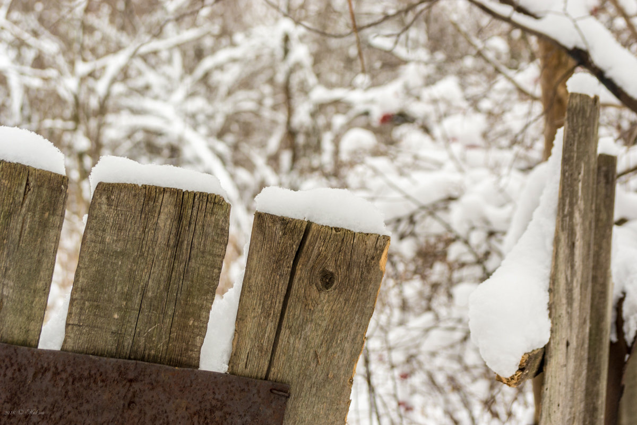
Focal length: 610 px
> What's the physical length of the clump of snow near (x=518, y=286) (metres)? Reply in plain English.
In the real world, the longest dimension of the clump of snow near (x=518, y=286) is about 0.258 m.
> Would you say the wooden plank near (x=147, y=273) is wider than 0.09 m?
yes
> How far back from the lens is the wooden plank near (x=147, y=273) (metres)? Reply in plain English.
Seen from the camera, the wooden plank near (x=147, y=273) lies at a depth of 0.529 m.
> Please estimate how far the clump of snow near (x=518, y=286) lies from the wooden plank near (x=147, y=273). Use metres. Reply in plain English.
Between the clump of snow near (x=518, y=286) and the wooden plank near (x=147, y=273), the distance is 0.376 m.
